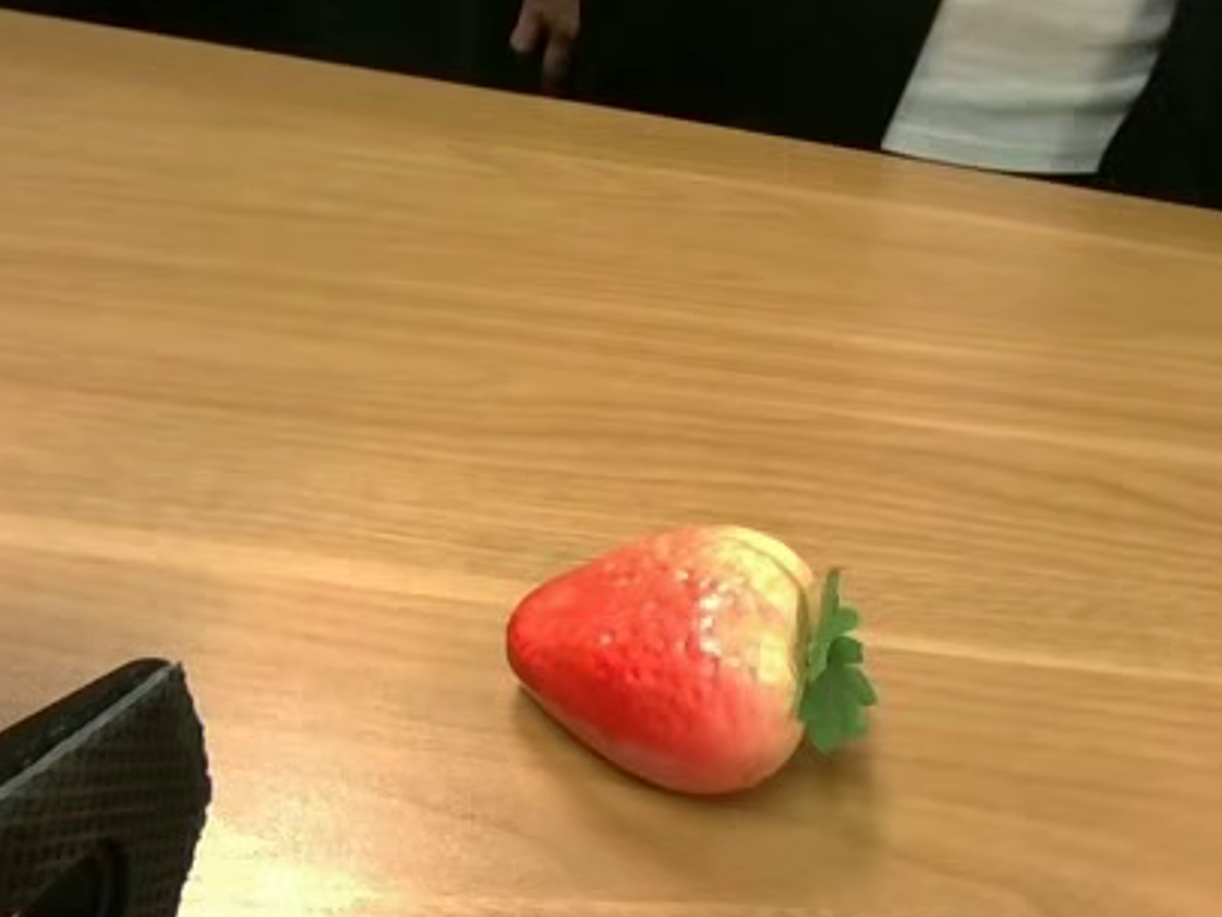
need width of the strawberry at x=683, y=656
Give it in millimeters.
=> 70 mm
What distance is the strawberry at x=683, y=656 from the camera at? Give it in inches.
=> 9.7 in
